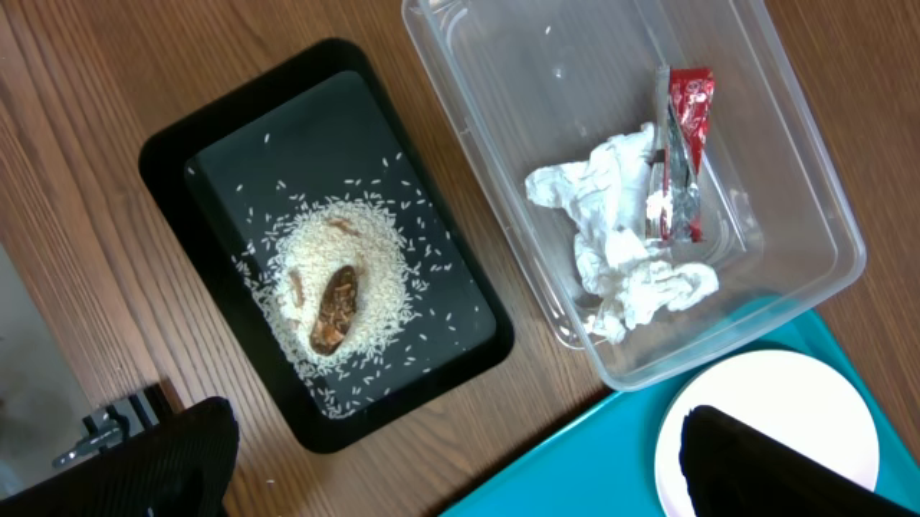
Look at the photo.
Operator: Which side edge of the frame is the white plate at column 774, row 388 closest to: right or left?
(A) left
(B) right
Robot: B
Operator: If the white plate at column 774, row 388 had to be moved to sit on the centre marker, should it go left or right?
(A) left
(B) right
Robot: A
